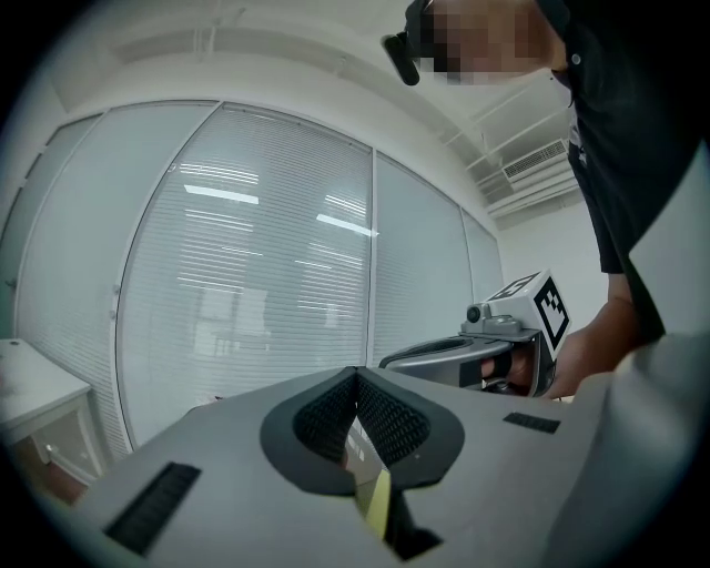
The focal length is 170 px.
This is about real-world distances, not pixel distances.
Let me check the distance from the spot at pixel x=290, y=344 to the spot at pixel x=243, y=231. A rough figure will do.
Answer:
roughly 50 centimeters
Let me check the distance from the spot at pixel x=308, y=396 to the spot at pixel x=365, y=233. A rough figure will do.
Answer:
roughly 86 centimeters
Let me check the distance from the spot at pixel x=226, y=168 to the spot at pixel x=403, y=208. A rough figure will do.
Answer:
roughly 103 centimeters
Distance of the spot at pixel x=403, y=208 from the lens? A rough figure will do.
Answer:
roughly 104 centimeters
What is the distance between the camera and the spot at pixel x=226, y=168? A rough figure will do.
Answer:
roughly 57 centimeters
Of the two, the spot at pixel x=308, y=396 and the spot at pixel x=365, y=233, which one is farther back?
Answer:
the spot at pixel x=365, y=233
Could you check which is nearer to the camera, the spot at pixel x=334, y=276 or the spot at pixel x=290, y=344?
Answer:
the spot at pixel x=290, y=344
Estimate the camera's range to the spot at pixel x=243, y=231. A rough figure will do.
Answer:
roughly 59 centimeters
